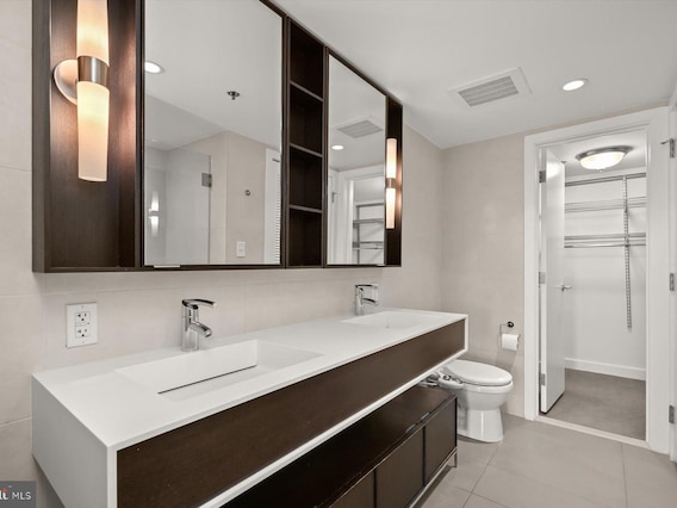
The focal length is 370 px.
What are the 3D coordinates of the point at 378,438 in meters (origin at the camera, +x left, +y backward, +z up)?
(-0.18, -1.67, -0.83)

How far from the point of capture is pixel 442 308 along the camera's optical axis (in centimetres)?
336

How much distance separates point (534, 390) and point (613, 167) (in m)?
2.60

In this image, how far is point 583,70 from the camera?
206 cm

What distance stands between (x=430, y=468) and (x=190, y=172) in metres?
1.81

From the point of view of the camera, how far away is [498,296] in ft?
10.0

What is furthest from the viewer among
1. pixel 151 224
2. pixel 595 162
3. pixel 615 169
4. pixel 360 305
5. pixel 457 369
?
pixel 615 169

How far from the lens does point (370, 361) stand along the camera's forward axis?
1390 millimetres

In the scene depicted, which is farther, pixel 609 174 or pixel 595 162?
pixel 609 174

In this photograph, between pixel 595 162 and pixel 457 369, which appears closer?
pixel 457 369

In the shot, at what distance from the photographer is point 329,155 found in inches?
73.6

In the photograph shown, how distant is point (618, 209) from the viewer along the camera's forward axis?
393 centimetres

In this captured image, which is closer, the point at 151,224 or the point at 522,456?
the point at 151,224

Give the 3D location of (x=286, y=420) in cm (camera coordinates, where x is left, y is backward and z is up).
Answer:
(15, -103, -47)

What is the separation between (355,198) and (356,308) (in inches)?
25.3

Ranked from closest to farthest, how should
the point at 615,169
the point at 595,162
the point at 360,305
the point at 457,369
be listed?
the point at 360,305
the point at 457,369
the point at 595,162
the point at 615,169

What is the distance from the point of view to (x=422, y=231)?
3044 millimetres

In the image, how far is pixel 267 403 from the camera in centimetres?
97

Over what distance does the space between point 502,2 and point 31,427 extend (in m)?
2.21

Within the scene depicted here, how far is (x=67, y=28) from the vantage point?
1.07 metres

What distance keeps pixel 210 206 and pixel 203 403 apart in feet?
2.48

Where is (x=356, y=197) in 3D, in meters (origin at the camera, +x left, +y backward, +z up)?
(-0.10, -2.12, 0.32)

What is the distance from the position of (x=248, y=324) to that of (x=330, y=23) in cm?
140
